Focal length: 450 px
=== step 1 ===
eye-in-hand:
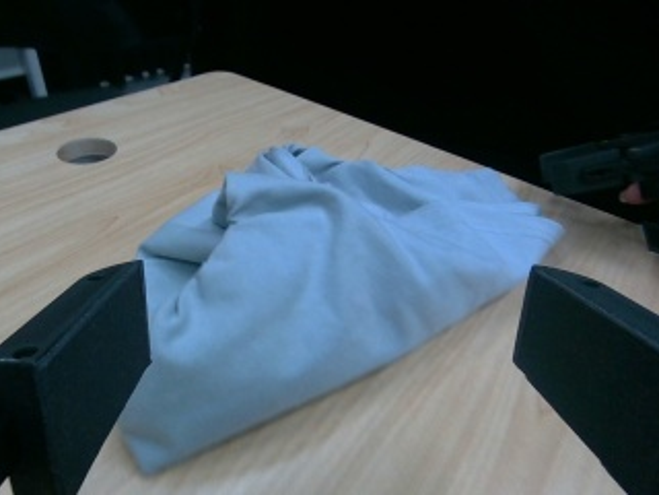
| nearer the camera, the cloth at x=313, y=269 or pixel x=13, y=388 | pixel x=13, y=388 |
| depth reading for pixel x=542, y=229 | 30.7 centimetres |
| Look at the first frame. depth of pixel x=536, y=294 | 9.4 centimetres |
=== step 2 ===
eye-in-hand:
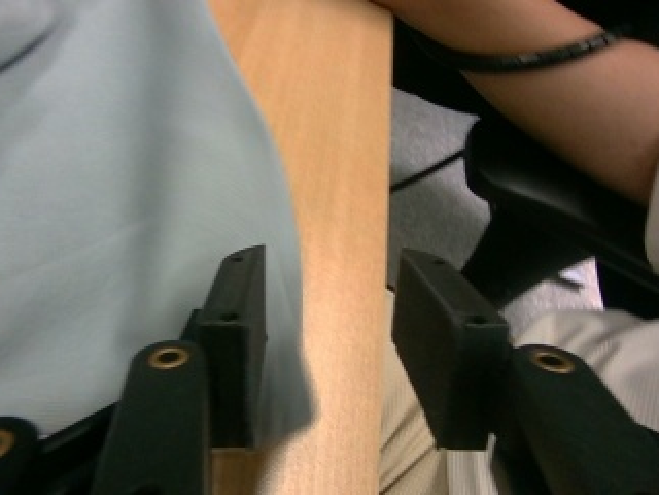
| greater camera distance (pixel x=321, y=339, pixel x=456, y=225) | pixel x=456, y=225 |
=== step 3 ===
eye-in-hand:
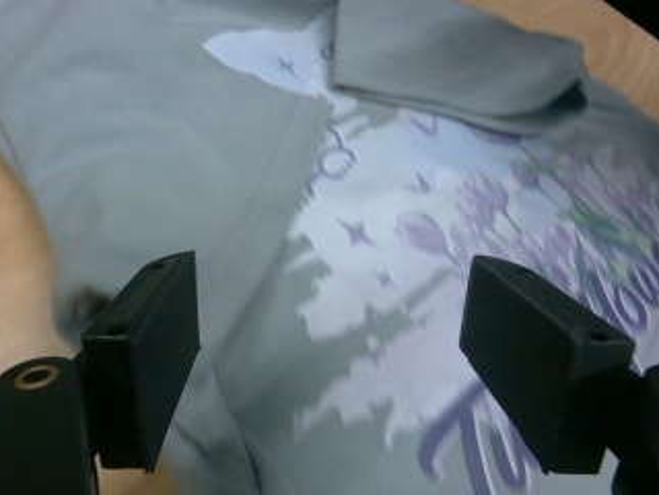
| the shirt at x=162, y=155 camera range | 16.8 centimetres |
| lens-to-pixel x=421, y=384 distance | 15.7 centimetres |
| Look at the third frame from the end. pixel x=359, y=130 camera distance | 47.2 centimetres |
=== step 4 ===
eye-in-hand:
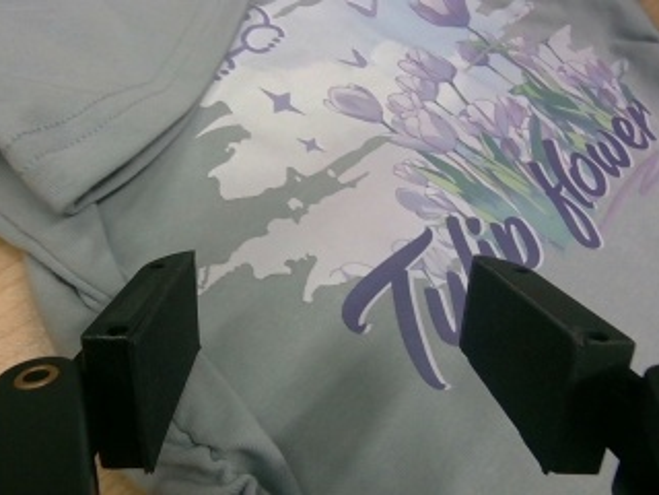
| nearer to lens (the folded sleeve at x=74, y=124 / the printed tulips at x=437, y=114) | the folded sleeve |
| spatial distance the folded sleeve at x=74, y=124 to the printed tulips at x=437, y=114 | 13.2 centimetres |
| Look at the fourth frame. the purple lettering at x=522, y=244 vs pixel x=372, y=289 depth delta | 2.7 centimetres |
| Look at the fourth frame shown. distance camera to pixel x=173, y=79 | 15.2 centimetres |
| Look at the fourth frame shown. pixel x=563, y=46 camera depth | 23.8 centimetres |
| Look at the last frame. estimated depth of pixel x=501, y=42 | 22.3 centimetres |
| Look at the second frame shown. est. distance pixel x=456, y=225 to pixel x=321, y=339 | 95.7 centimetres |
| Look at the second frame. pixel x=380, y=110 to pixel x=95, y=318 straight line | 17.7 centimetres |
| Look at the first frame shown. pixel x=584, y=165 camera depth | 31.3 centimetres |
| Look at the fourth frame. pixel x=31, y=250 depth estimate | 10.7 centimetres |
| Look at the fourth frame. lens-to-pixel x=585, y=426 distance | 7.3 centimetres |
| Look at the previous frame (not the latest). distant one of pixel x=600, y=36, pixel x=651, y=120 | pixel x=600, y=36 |
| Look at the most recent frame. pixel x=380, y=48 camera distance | 19.4 centimetres |
